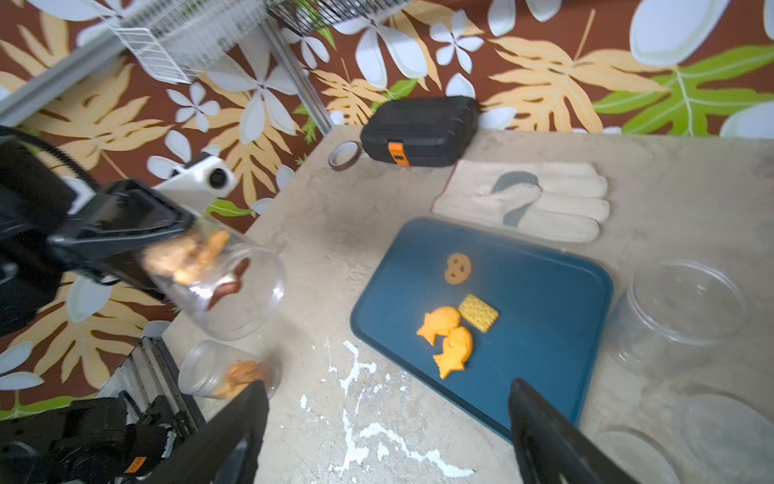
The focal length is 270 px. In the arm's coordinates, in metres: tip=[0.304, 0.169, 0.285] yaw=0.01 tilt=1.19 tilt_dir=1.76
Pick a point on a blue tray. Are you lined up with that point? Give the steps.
Blue tray: at (549, 291)
Spot straight below the gripper: (485, 454)
Error right in the image ≈ 0.114 m
Error up in the image ≈ 0.156 m
Image right, in the arm's axes = (cos(yaw), sin(yaw)) = (cos(0.01), sin(0.01)) = (1.000, 0.010)
Image up, in the arm's axes = (-sin(yaw), cos(yaw)) = (-0.010, 1.000)
Move = error right × image right + error up × image up = 0.114 × (1.000, 0.010) + 0.156 × (-0.010, 1.000) = (0.112, 0.157) m
Goal = tip + move = (0.304, 0.169) + (0.112, 0.157) = (0.416, 0.326) m
Length of the move = √(0.112² + 0.157²) = 0.193 m
Lined up (within 0.02 m)? 0.193 ≥ 0.02, so no
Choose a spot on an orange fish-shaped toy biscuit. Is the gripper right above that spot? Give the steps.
Orange fish-shaped toy biscuit: at (442, 320)
Spot straight below the gripper: (485, 454)
Error right in the image ≈ -0.025 m
Error up in the image ≈ 0.136 m
Image right, in the arm's axes = (cos(yaw), sin(yaw)) = (cos(0.01), sin(0.01)) = (1.000, 0.010)
Image up, in the arm's axes = (-sin(yaw), cos(yaw)) = (-0.010, 1.000)
Move = error right × image right + error up × image up = -0.025 × (1.000, 0.010) + 0.136 × (-0.010, 1.000) = (-0.026, 0.136) m
Goal = tip + move = (0.304, 0.169) + (-0.026, 0.136) = (0.278, 0.305) m
Length of the move = √((-0.026)² + 0.136²) = 0.138 m
Lined up (within 0.02 m)? 0.138 ≥ 0.02, so no
